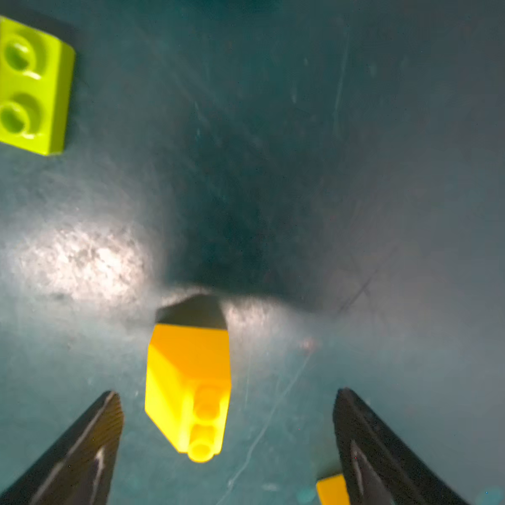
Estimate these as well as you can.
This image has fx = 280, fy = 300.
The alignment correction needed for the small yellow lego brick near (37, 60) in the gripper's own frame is 0.05 metres left and 0.10 metres up.
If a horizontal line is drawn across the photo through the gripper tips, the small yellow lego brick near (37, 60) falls above it.
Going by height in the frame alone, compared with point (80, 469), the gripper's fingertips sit higher.
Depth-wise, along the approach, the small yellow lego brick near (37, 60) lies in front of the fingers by 0.03 metres.
